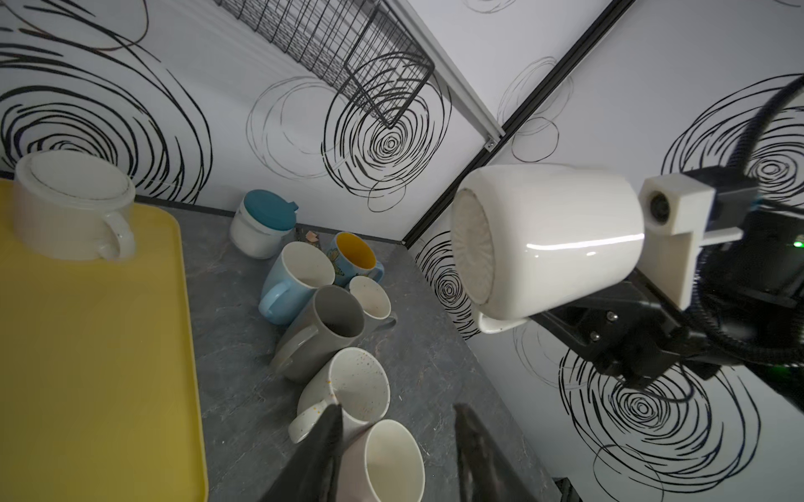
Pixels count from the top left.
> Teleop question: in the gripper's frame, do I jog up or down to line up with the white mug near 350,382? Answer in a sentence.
In the tool frame, the vertical direction toward the white mug near 350,382 is down.
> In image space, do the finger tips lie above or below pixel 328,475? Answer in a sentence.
In the picture, the finger tips are above pixel 328,475.
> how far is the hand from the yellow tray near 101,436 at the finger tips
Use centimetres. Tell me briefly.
31.1 centimeters from the fingertips.
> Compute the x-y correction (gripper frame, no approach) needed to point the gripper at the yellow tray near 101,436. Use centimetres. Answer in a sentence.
Aligning the claw with the yellow tray near 101,436 in the tool frame takes 25.5 centimeters to the left and 15.1 centimeters down.
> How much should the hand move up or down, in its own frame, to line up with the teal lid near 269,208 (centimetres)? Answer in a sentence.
The gripper's vertical error to the teal lid near 269,208, expressed in its own frame, is 5.4 centimeters down.
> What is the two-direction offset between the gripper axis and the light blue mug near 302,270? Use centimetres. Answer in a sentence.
Move the gripper 13.4 centimeters to the left and 11.1 centimeters down.
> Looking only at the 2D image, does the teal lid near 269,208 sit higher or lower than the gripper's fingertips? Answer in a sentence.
The teal lid near 269,208 is higher in the 2D image.
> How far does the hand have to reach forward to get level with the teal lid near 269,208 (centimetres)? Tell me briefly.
Looks like 38.7 centimeters.
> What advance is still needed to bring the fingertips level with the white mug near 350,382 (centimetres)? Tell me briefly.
Around 20.9 centimeters to go.
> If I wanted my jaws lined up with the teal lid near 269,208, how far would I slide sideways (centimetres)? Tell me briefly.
Roughly 20.8 centimeters to the left.
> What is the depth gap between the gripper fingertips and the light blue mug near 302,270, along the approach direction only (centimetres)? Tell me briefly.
Roughly 29.1 centimeters.
